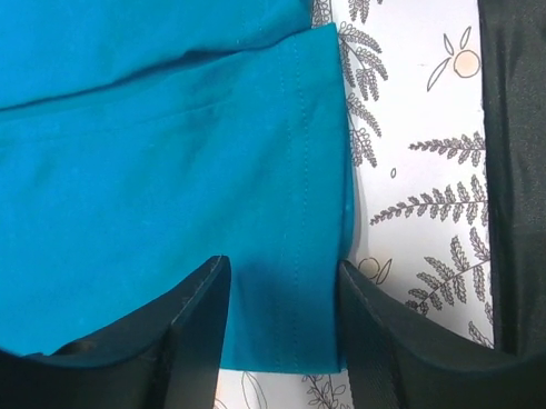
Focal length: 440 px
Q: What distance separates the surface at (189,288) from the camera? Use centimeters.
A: I'd say 11.0 centimeters.
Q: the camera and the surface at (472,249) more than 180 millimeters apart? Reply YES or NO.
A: NO
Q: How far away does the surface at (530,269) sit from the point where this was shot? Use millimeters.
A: The surface at (530,269) sits about 130 millimeters away.
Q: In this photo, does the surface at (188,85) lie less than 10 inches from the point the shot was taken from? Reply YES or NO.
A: YES
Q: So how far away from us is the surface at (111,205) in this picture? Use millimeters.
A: I'd say 183 millimeters.
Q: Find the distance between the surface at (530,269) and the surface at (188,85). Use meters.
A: That's roughly 0.134 meters.
